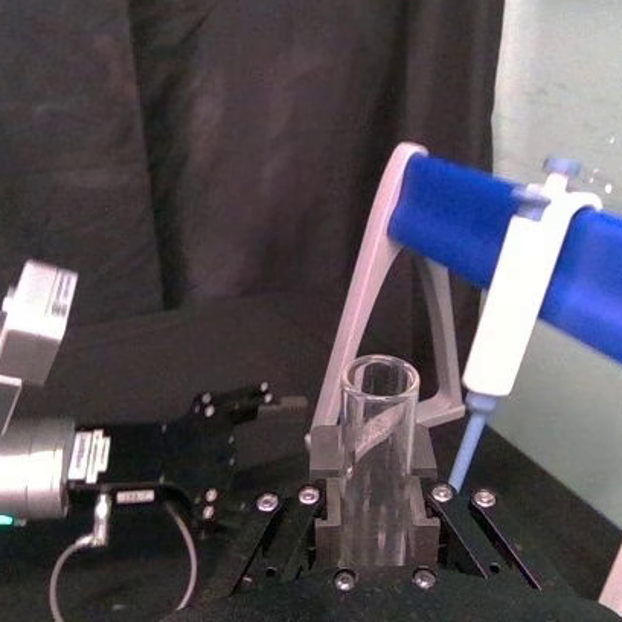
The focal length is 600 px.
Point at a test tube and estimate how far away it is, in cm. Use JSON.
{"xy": [380, 384], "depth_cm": 14.4}
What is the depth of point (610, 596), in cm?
29.1
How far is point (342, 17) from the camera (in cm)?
74.9
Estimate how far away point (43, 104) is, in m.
0.636
